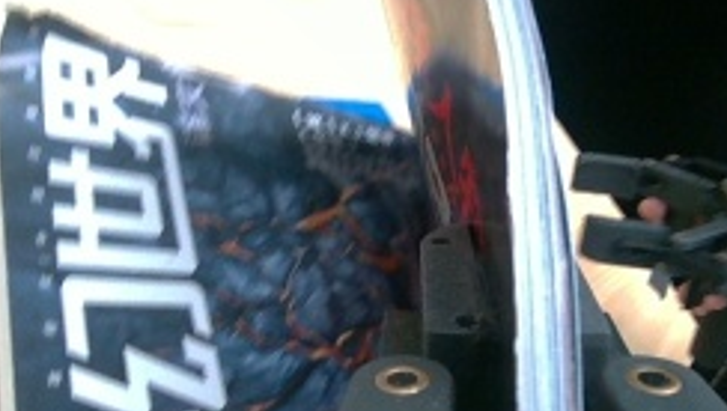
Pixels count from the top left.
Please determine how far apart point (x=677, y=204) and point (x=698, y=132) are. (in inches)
34.1 inches
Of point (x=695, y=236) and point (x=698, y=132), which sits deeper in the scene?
Point (x=698, y=132)
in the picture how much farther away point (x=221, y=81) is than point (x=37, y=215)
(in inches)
3.1 inches
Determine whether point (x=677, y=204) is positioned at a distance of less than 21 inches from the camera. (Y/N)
Y
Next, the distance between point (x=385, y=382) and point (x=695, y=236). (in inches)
11.1 inches
